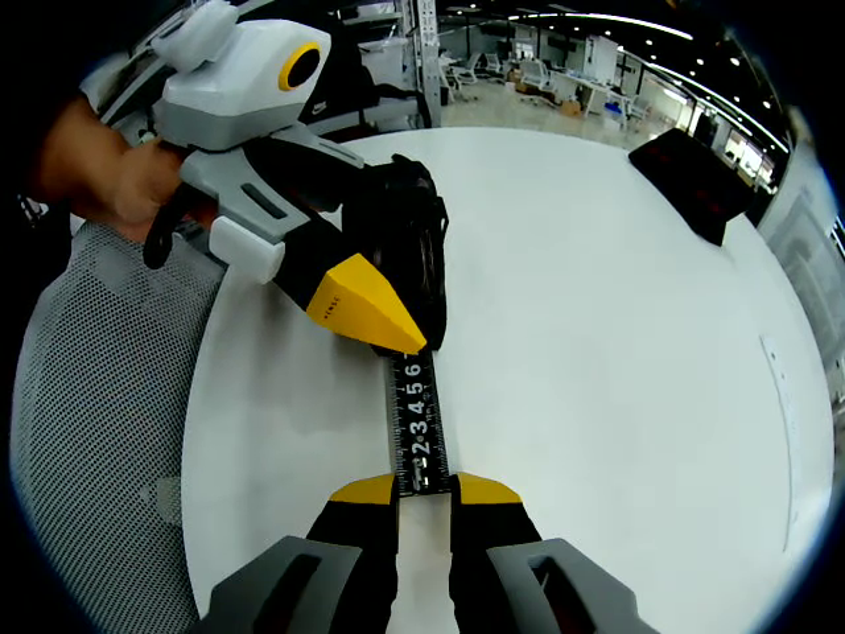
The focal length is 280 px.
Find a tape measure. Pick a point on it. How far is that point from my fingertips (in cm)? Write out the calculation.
Where the fingertips would meet: pixel (434, 464), depth ≈ 12.5 cm
Tape measure: pixel (420, 468), depth ≈ 10.6 cm
Ahead = object depth − fingertip depth = 10.6 − 12.5 = -1.9 cm
Right of the fingertips ≈ -0.6 cm
Down from the fingertips ≈ -0.8 cm
Distance = √(ahead² + right² + down²) = √((-1.9)² + (-0.6)² + (-0.8)²) = 2.1 cm
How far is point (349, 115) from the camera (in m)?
0.66
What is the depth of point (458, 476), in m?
0.10
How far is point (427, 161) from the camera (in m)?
0.28
